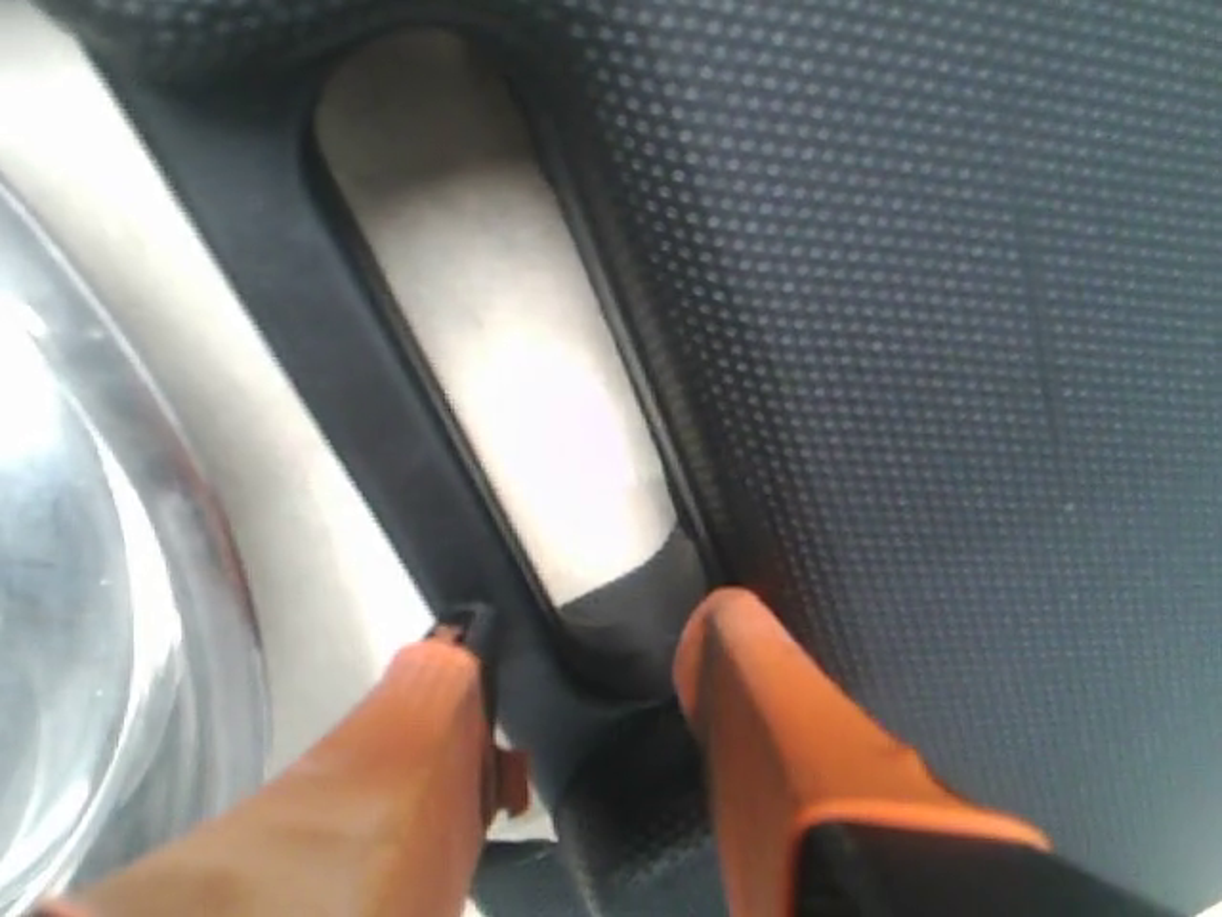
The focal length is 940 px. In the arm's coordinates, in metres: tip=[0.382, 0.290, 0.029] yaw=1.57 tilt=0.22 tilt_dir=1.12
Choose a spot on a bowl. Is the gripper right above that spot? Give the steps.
Bowl: pixel (96, 575)
Going straight down, the gripper lands at: (563, 534)
Error right in the picture ≈ -0.069 m
Error up in the picture ≈ -0.003 m
Picture right, in the arm's axes = (cos(yaw), sin(yaw)) = (cos(1.57), sin(1.57)) = (0.001, 1.000)
Picture up, in the arm's axes = (-sin(yaw), cos(yaw)) = (-1.000, 0.001)
Move = error right × picture right + error up × picture up = -0.069 × (0.001, 1.000) + (-0.003) × (-1.000, 0.001) = (0.003, -0.069) m
Goal = tip + move = (0.382, 0.290) + (0.003, -0.069) = (0.385, 0.221) m
Distance to move = √(0.003² + (-0.069)²) = 0.069 m
Lined up (within 0.02 m)? 0.069 ≥ 0.02, so no
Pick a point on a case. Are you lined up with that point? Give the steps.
Case: pixel (953, 287)
Going straight down, the gripper lands at: (563, 534)
Error right in the picture ≈ 0.047 m
Error up in the picture ≈ 0.045 m
Picture right, in the arm's axes = (cos(yaw), sin(yaw)) = (cos(1.57), sin(1.57)) = (0.001, 1.000)
Picture up, in the arm's axes = (-sin(yaw), cos(yaw)) = (-1.000, 0.001)
Move = error right × picture right + error up × picture up = 0.047 × (0.001, 1.000) + 0.045 × (-1.000, 0.001) = (-0.045, 0.047) m
Goal = tip + move = (0.382, 0.290) + (-0.045, 0.047) = (0.337, 0.337) m
Distance to move = √((-0.045)² + 0.047²) = 0.065 m
Lined up (within 0.02 m)? 0.065 ≥ 0.02, so no
